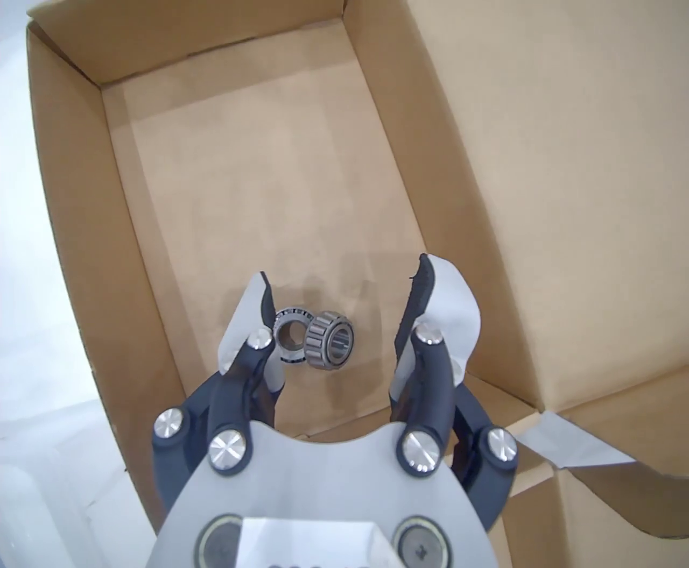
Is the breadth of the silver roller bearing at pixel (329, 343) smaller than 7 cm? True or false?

True

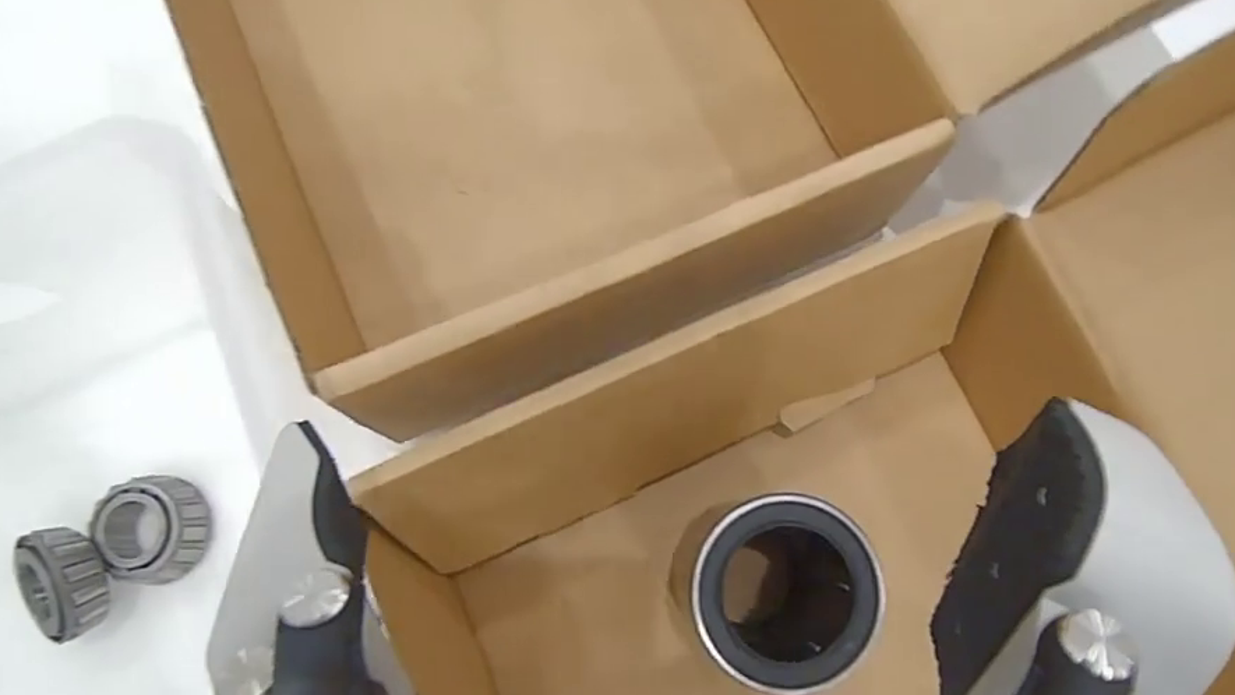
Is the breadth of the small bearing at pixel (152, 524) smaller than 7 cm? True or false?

True

